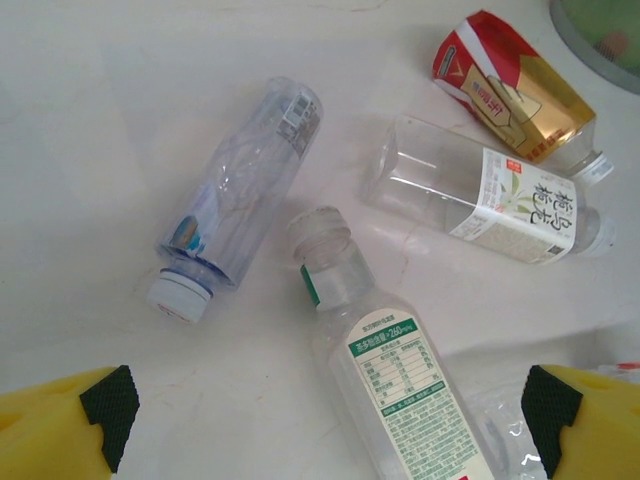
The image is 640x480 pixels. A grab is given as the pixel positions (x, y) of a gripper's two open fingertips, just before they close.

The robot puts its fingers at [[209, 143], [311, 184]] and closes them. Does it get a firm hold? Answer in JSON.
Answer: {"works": true}

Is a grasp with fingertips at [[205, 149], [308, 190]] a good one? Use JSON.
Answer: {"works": true}

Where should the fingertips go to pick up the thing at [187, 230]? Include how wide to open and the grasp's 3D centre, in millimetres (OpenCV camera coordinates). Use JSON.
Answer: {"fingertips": [[193, 179], [296, 206]], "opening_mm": 73, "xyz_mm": [-51, -32, 270]}

